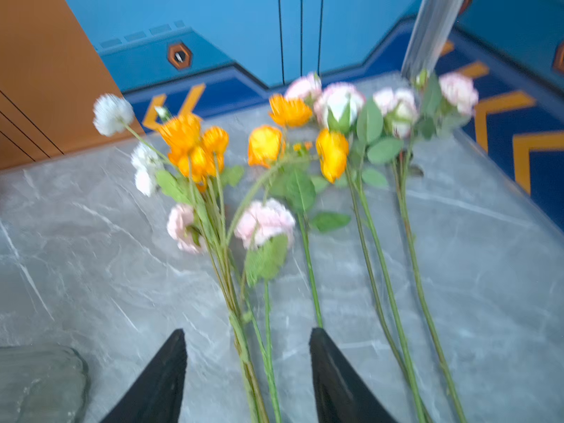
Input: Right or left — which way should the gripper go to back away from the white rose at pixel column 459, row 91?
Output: left
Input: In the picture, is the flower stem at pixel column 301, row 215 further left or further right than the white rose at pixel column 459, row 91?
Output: left
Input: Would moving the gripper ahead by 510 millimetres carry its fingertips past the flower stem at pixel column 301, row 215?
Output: Yes.
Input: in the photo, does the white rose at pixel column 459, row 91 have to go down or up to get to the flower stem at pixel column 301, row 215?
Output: down
